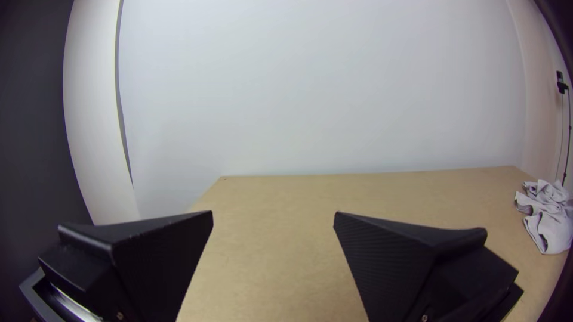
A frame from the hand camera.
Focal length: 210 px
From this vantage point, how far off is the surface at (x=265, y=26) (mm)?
467
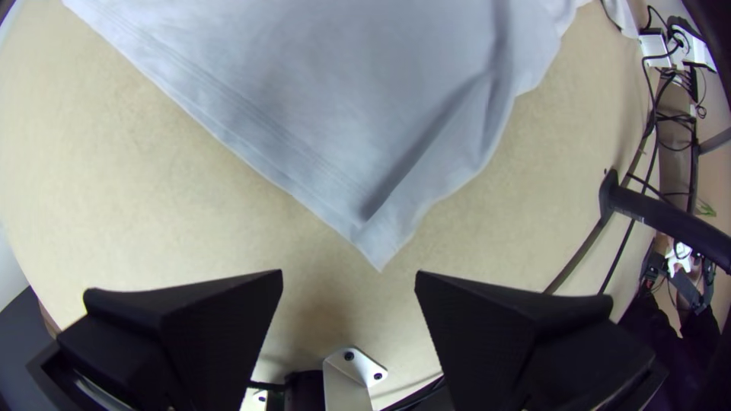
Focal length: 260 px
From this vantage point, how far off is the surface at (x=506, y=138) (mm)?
147
